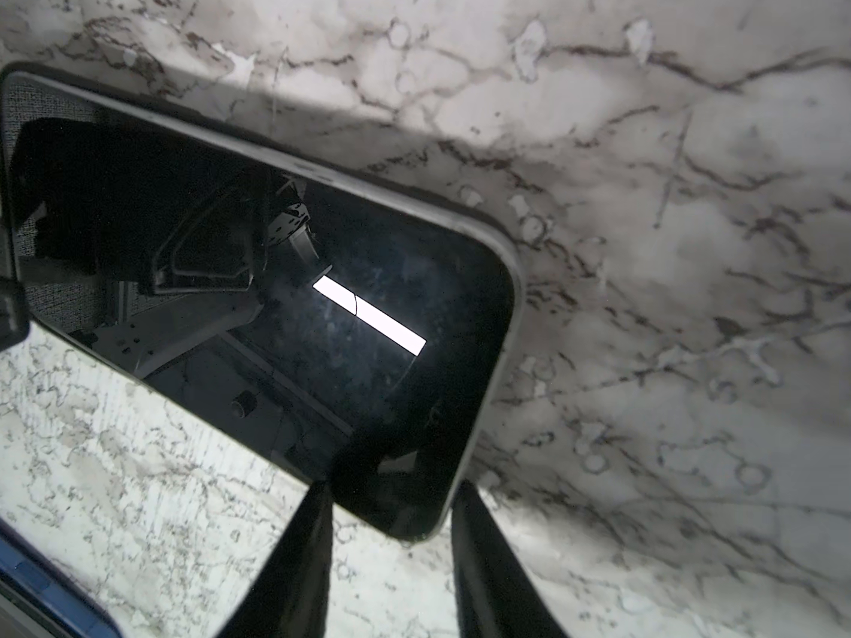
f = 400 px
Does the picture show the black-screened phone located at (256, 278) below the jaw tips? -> No
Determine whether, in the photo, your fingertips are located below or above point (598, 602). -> Above
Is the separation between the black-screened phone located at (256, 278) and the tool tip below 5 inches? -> Yes
